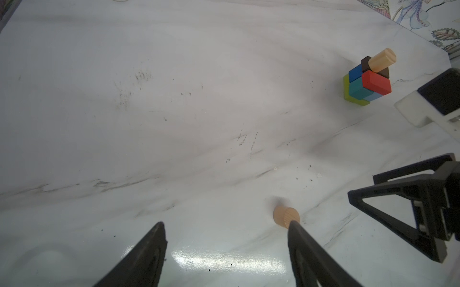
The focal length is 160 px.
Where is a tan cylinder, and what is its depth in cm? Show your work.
Pixel: (285, 214)
Opposite edges: (273, 214), (299, 220)
Size in the image = sqrt((299 - 273)**2 + (220 - 214)**2) = 27 px
Real size ~ 3.9 cm
Distance from the camera = focal length * real size / size in the image = 160 * 3.9 / 27 = 23.1 cm
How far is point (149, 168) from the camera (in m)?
0.23
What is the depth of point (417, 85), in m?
0.48
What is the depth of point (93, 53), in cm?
24.1
